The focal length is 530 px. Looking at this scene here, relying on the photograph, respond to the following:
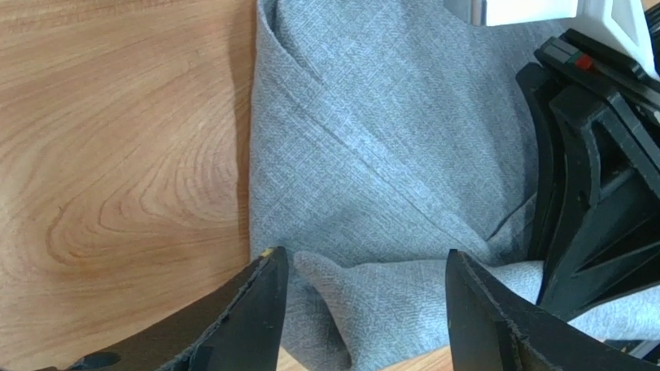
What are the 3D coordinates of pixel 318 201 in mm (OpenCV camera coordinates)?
(-4, 6, 207)

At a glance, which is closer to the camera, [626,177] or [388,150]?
[626,177]

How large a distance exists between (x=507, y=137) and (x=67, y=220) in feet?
0.636

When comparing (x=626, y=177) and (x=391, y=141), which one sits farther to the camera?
(x=391, y=141)

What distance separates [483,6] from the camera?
168 mm

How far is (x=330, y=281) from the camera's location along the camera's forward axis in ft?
0.601

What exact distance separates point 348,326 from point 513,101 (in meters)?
0.147

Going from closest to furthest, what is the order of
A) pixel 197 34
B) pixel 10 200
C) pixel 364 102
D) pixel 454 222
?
pixel 10 200 → pixel 197 34 → pixel 364 102 → pixel 454 222

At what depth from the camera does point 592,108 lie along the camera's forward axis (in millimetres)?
175

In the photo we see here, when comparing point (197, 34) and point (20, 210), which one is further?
point (197, 34)

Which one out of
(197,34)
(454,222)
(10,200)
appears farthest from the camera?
(454,222)

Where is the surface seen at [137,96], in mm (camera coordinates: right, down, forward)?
(-64, -29, 181)

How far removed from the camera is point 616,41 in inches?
6.77

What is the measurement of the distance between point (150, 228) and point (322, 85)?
82 mm

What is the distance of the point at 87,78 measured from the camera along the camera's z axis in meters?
0.174

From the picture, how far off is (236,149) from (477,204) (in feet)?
0.394

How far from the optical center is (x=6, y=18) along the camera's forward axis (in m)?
0.164

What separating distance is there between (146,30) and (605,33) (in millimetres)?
155

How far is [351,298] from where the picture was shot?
18.0 centimetres

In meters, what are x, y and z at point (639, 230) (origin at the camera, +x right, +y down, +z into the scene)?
(0.130, 0.019, 0.211)

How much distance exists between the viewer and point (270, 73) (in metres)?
0.195

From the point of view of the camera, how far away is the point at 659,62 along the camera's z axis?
191mm
